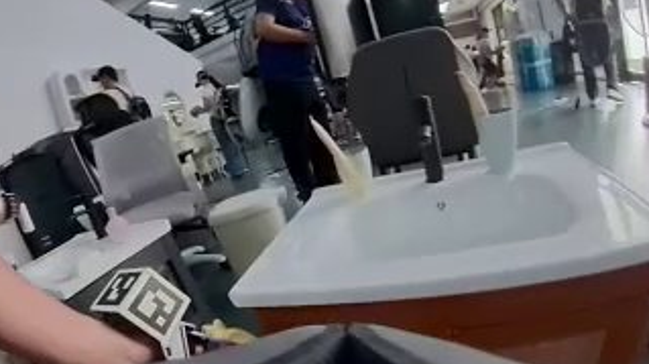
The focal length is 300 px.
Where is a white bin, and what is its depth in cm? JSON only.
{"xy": [247, 224], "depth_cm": 110.7}
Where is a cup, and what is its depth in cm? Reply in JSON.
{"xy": [495, 127], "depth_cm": 54.6}
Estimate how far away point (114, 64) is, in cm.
320.6
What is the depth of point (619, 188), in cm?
38.4
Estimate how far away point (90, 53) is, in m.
2.852
